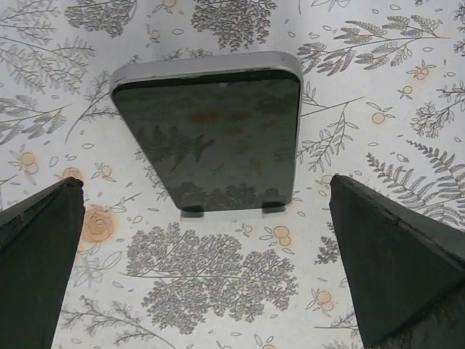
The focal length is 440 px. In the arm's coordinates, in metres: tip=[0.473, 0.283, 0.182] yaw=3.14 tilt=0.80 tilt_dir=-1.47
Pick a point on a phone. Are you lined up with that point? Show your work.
Phone: at (208, 108)
Spot straight below the gripper: (221, 163)
Error right in the image ≈ -0.001 m
Error up in the image ≈ 0.026 m
Image right, in the arm's axes = (cos(yaw), sin(yaw)) = (cos(3.14), sin(3.14)) = (-1.000, 0.002)
Image up, in the arm's axes = (-sin(yaw), cos(yaw)) = (-0.002, -1.000)
Move = error right × image right + error up × image up = -0.001 × (-1.000, 0.002) + 0.026 × (-0.002, -1.000) = (0.001, -0.026) m
Target = tip + move = (0.473, 0.283) + (0.001, -0.026) = (0.474, 0.257) m
Distance to move = √(0.001² + (-0.026)²) = 0.026 m
Lined up (within 0.02 m)? 0.026 ≥ 0.02, so no
